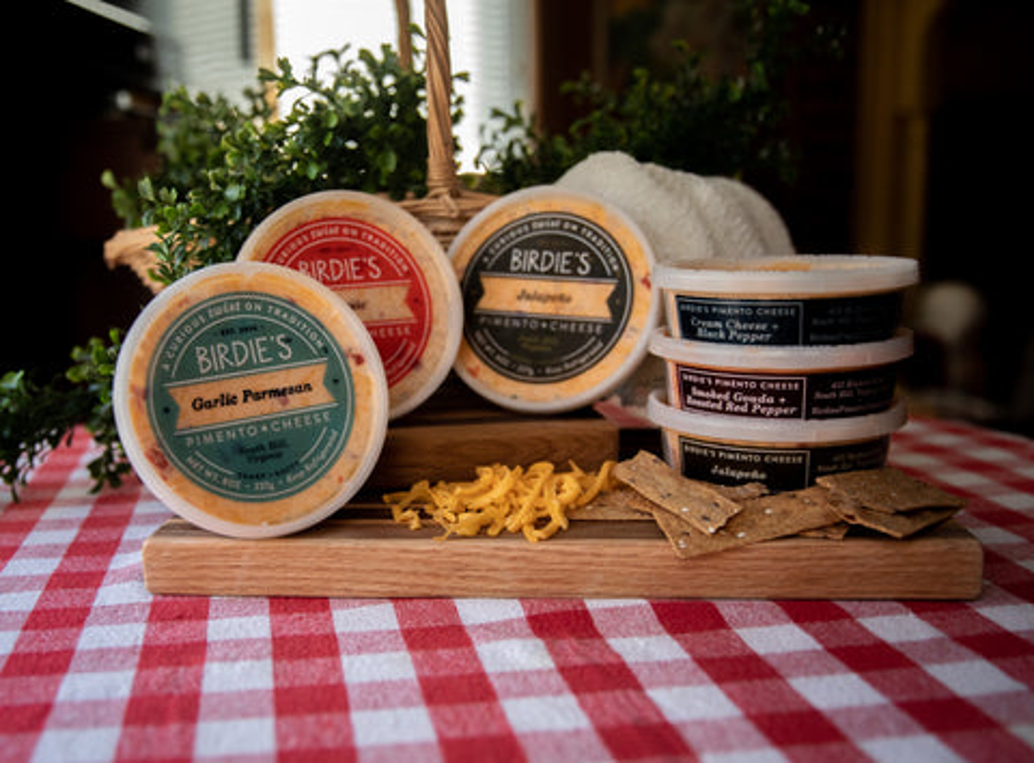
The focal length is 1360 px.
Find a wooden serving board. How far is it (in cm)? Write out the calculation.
Pixel: (543, 563)
Edges: (156, 531), (976, 557)
Size in pixels = √((976 - 156)² + (557 - 531)²) = 820 px
Physical size ≈ 33.9 cm
Depth = focal length × physical size / size in pixels = 1360 × 33.9 / 820 = 56.2 cm
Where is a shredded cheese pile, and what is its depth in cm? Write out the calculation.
Pixel: (502, 501)
Edges: (393, 511), (612, 486)
Size in pixels = √((612 - 393)² + (511 - 486)²) = 220 px
Physical size ≈ 9.6 cm
Depth = focal length × physical size / size in pixels = 1360 × 9.6 / 220 = 59.3 cm
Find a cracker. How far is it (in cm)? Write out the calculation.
Pixel: (755, 522)
Edges: (668, 539), (830, 505)
Size in pixels = √((830 - 668)² + (539 - 505)²) = 166 px
Physical size ≈ 6.8 cm
Depth = focal length × physical size / size in pixels = 1360 × 6.8 / 166 = 55.7 cm
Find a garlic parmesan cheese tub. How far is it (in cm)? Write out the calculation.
Pixel: (250, 399)
Edges: (158, 296), (343, 503)
Size in pixels = √((343 - 158)² + (503 - 296)²) = 278 px
Physical size ≈ 11.9 cm
Depth = focal length × physical size / size in pixels = 1360 × 11.9 / 278 = 58.2 cm
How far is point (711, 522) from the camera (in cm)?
55.8
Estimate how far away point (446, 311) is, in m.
0.652
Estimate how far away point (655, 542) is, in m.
0.560
